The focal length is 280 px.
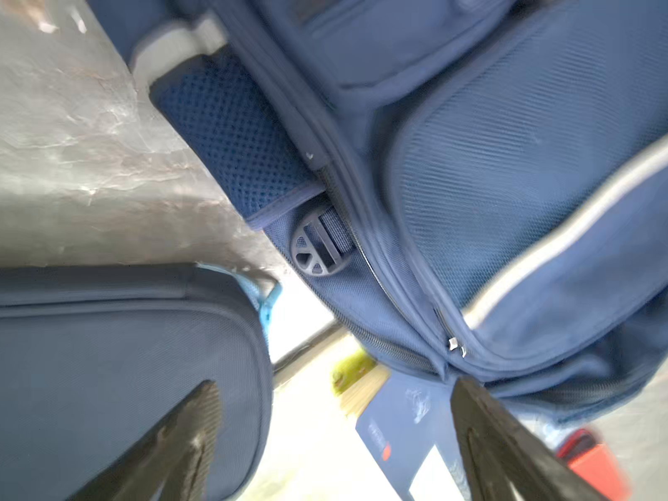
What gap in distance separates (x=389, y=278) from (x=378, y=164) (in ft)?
0.162

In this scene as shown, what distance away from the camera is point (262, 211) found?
4.83 inches

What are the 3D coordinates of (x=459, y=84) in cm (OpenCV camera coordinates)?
(5.3, -6.6, 11.6)

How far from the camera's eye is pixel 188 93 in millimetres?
110

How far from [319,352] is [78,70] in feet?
0.650

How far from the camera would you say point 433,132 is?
0.386 feet

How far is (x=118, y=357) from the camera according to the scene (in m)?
0.121

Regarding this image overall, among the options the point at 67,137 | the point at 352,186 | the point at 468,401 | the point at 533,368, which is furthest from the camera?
the point at 533,368

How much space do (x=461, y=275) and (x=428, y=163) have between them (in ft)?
0.181

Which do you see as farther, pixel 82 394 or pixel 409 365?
pixel 409 365

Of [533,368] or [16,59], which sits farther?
[533,368]

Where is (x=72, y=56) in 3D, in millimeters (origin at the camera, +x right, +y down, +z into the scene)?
(-124, -87, 132)

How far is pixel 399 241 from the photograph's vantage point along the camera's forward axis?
0.422 feet

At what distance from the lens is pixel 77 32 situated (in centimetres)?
13.0

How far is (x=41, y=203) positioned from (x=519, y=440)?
21.3cm

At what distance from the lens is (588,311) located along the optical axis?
165 millimetres

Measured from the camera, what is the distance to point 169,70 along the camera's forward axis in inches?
4.30
